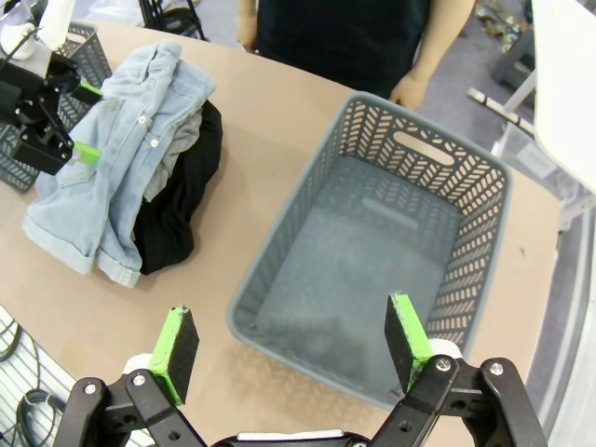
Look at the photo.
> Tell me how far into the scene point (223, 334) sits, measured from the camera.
It's roughly 40.1 centimetres from the lens.
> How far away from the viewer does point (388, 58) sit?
57.0 centimetres or so.
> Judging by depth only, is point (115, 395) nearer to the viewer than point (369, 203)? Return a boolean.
true
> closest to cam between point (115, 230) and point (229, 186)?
Point (115, 230).
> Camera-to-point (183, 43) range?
Around 56.2 centimetres.
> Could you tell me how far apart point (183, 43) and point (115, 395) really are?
My estimate is 65.8 centimetres.
